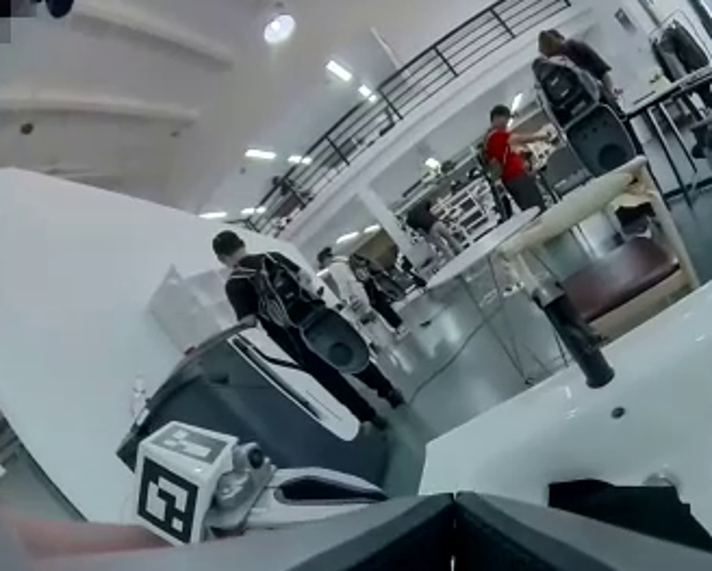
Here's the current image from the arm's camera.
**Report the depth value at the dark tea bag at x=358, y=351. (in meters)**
I can't find the dark tea bag in this picture.

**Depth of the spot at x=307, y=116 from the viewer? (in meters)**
6.15 meters

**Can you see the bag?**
yes

